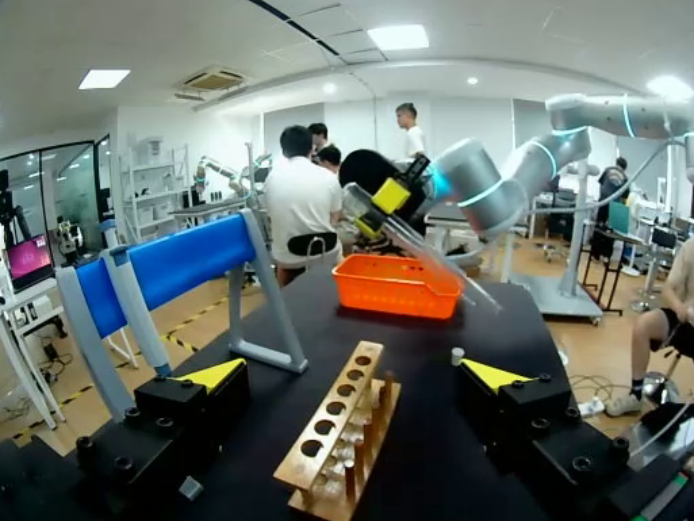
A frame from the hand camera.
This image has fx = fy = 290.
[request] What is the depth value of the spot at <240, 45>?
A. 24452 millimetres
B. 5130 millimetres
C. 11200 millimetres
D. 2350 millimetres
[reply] D. 2350 millimetres
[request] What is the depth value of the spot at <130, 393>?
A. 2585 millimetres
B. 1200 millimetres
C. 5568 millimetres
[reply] B. 1200 millimetres
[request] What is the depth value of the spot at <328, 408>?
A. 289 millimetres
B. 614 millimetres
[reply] A. 289 millimetres
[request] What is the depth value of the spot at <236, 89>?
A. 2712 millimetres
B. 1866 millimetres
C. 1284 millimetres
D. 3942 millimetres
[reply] D. 3942 millimetres
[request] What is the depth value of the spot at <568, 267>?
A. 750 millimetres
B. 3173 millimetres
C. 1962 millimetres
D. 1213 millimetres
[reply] C. 1962 millimetres
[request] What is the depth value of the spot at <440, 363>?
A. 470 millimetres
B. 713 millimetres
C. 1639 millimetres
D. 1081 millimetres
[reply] A. 470 millimetres
